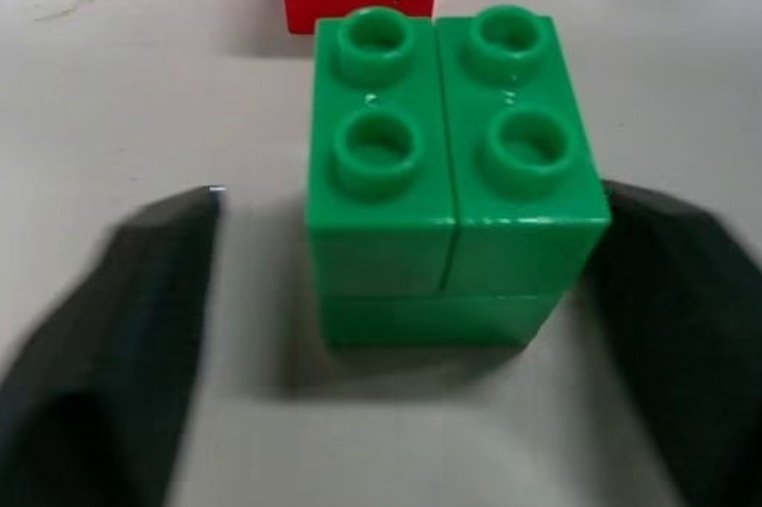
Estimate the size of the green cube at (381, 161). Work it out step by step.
Physical size ≈ 3.9 cm
Endpoints: (381, 8), (381, 298)
Apparent size = 298 − 8 = 290 px
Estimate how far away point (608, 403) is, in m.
0.08
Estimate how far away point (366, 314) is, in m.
0.08
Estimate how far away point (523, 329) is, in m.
0.08
